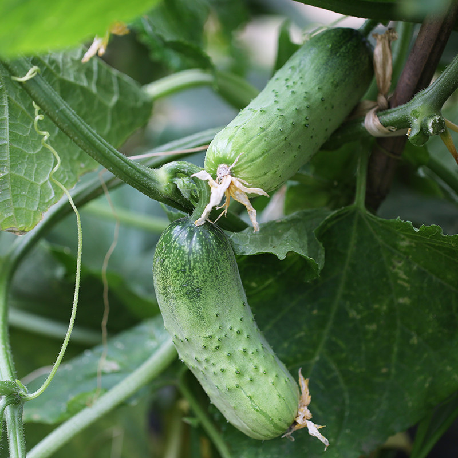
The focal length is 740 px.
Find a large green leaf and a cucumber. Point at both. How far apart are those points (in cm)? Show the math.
Large green leaf: pixel (86, 372), depth ≈ 42.8 cm
Cucumber: pixel (221, 331), depth ≈ 30.9 cm
Offset across the image ≈ 9.0 cm
Depth offset = 42.8 − 30.9 = 11.9 cm
Distance = √(offset across the image² + depth offset²) = √(9.0² + 11.9²) = 14.9 cm
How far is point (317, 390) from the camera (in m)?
0.37
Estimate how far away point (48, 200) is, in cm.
35.4
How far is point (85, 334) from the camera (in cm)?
49.4
